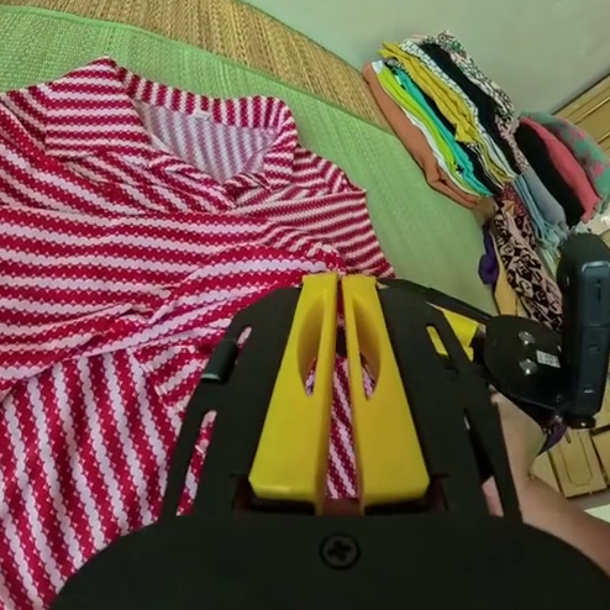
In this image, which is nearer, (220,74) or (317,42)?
(220,74)

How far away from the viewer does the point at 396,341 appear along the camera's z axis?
0.304ft

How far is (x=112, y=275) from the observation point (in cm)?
21.8

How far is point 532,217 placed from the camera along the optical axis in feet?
3.22

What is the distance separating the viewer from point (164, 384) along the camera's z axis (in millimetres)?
212

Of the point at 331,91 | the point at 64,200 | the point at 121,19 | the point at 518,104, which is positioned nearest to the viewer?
the point at 64,200

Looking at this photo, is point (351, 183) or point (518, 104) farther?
point (518, 104)

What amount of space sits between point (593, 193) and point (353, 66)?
2.915 ft

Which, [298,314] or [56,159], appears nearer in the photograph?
[298,314]

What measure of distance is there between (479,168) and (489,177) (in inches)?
3.33

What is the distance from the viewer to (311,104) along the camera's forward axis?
1.717ft

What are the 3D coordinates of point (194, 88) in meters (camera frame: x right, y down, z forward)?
(-0.139, -0.256, 0.359)

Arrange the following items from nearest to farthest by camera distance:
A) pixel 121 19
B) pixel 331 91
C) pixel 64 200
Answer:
pixel 64 200, pixel 121 19, pixel 331 91

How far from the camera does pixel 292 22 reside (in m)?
0.62

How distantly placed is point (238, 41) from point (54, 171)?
1.409 feet

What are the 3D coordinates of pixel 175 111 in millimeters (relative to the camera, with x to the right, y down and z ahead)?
(-140, -199, 319)

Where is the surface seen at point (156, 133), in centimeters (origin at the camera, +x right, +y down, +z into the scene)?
(-14.7, -16.1, 29.5)

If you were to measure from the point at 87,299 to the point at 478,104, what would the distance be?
0.72 m

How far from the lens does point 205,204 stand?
0.29 metres

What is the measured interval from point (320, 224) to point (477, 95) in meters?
0.50

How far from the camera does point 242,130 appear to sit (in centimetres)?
37.1

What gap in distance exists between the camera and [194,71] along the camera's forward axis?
0.37 m

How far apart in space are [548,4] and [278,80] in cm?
98.8
